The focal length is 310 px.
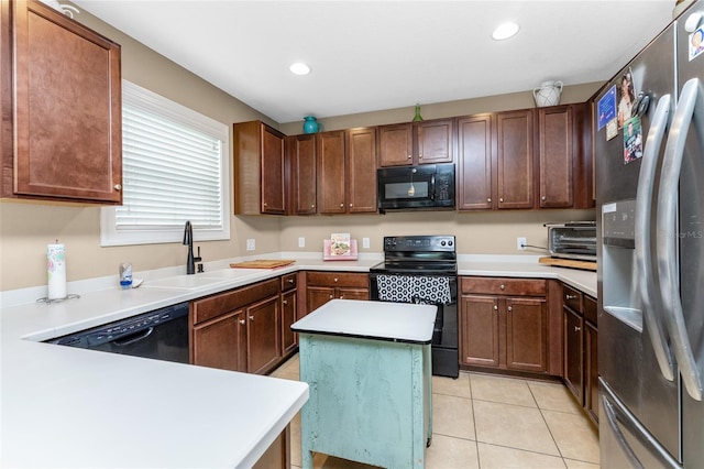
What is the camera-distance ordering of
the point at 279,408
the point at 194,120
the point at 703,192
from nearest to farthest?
the point at 279,408
the point at 703,192
the point at 194,120

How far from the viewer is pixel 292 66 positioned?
8.13ft

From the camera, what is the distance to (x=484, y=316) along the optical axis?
2.56m

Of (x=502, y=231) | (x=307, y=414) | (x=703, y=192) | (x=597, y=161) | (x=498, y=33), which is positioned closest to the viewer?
(x=703, y=192)

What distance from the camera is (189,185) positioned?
8.47 feet

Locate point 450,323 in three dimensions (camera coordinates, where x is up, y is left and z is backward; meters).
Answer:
(-0.73, -0.81, -2.57)

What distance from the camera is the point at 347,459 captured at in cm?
156

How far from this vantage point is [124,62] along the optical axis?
205 centimetres

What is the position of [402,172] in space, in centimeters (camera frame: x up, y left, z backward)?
(60, -49, -301)

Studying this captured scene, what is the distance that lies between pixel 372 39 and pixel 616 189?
5.81ft

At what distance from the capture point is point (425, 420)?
1492mm

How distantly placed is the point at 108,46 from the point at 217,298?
4.97 ft

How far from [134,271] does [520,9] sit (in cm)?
296

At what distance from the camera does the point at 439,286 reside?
2.55 meters

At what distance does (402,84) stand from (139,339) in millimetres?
2726

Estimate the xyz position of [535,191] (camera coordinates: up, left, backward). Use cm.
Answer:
(38, -160, -271)

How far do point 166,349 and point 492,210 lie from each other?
8.87ft

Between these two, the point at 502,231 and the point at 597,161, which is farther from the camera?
the point at 502,231

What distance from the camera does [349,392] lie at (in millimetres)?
1397

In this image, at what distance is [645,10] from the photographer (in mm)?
1887

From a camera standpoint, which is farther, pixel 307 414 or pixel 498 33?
pixel 498 33

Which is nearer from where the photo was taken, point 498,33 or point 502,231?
point 498,33

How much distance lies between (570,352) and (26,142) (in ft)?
10.8
